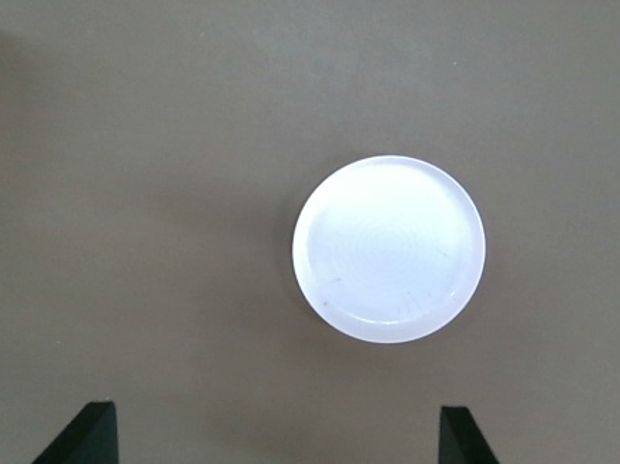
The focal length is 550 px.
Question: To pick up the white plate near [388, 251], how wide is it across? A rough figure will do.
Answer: 19 centimeters

